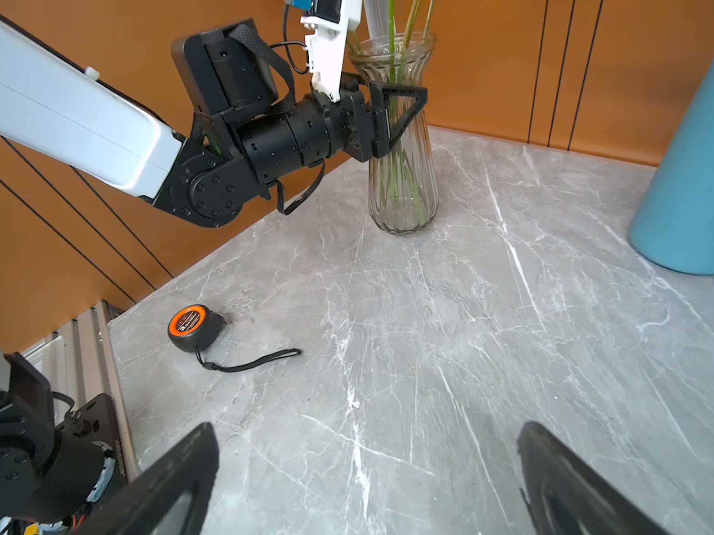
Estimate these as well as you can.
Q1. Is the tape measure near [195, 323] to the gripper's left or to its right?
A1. left

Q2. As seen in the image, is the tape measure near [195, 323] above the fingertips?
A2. yes

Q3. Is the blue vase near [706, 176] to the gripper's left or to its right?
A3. right

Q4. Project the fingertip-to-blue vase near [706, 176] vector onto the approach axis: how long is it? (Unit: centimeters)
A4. approx. 20.3 centimetres

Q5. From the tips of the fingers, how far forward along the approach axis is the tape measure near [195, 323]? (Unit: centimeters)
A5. approx. 25.7 centimetres

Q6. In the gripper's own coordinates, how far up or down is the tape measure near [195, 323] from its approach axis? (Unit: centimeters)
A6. down 15.3 centimetres

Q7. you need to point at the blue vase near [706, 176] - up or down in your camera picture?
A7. up

